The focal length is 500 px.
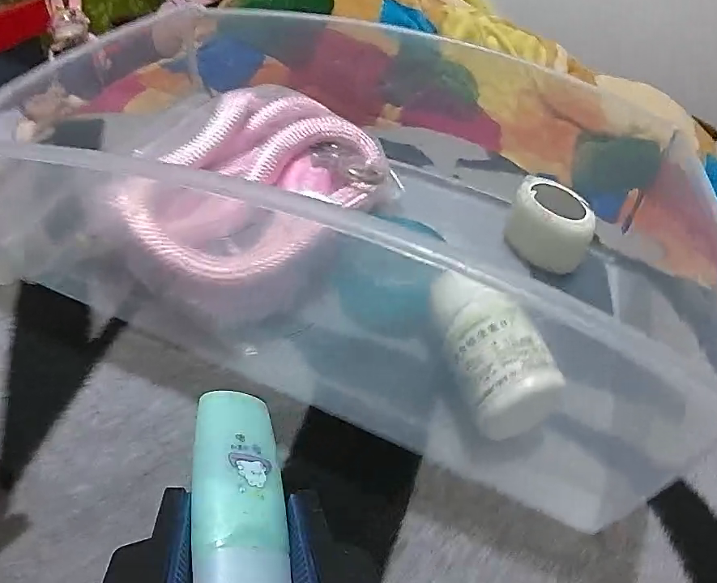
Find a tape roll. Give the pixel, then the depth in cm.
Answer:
(551,225), 19.5 cm

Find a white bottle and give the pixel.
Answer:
[497, 357]

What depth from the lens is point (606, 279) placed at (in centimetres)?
21.2

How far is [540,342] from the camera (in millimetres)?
94

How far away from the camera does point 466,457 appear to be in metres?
0.131

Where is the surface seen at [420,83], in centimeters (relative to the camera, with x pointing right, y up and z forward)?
(3.3, 9.7, 22.0)

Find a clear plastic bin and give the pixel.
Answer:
[603,469]

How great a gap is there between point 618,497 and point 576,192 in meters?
0.151

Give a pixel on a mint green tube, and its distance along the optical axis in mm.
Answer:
(239, 486), 101 mm

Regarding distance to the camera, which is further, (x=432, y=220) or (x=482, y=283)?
(x=432, y=220)

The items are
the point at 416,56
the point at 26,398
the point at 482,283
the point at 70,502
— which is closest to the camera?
the point at 482,283

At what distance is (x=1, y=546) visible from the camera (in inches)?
3.99

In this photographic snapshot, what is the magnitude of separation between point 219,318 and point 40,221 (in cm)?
7.1

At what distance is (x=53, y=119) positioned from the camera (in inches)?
6.98

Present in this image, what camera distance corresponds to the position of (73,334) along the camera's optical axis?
0.528 ft

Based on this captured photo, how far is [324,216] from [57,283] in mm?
129

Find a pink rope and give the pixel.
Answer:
[283,145]

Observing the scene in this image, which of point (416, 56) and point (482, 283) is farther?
point (416, 56)

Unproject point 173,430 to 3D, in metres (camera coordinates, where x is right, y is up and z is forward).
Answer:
(-0.055, -0.041, 0.138)

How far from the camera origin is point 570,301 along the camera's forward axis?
0.088m

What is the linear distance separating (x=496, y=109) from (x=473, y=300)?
153mm

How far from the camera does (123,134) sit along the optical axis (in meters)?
0.222
